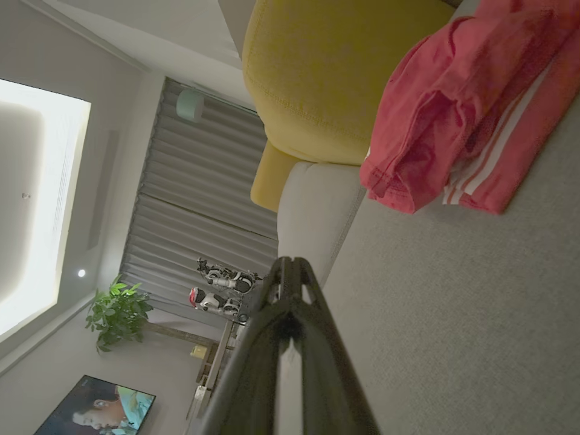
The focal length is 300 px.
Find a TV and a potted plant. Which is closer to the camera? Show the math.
TV: pixel (104, 408), depth: about 256.3 cm
Potted plant: pixel (118, 318), depth: about 333.0 cm
Comparison: 256.3 < 333.0
Answer: TV
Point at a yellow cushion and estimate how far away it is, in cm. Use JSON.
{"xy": [277, 176], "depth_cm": 295.3}
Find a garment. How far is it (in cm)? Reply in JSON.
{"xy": [483, 86], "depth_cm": 18.0}
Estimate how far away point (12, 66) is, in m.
1.889
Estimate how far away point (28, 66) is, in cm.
200.3
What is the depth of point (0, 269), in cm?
235.3
